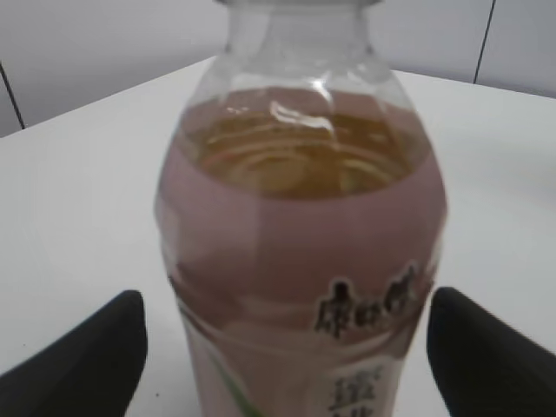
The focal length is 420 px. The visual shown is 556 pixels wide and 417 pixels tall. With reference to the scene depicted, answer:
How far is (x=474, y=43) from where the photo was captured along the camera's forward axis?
55.9 cm

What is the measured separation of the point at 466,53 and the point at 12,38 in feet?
1.751

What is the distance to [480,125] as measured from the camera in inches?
17.36

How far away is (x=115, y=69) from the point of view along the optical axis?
52.8cm

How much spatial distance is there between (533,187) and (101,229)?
33.4cm

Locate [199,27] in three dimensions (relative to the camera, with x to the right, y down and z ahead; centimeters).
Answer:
(-11.3, -23.5, 59.6)

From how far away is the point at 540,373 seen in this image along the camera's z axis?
0.252 feet

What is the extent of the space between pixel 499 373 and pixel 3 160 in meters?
0.397

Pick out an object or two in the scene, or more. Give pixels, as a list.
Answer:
- bottle (301, 226)

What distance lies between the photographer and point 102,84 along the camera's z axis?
0.521m

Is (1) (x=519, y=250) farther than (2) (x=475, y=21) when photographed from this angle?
No

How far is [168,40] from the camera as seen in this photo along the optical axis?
0.570 meters

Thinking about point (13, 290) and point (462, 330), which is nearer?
point (462, 330)

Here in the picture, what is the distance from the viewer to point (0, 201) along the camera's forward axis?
0.316 meters

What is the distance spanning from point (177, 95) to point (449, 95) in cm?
31.8

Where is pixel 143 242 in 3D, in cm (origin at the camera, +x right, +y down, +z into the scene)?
(-9.3, 3.1, 28.9)

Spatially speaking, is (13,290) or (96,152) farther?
(96,152)

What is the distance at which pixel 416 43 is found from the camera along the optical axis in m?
0.592
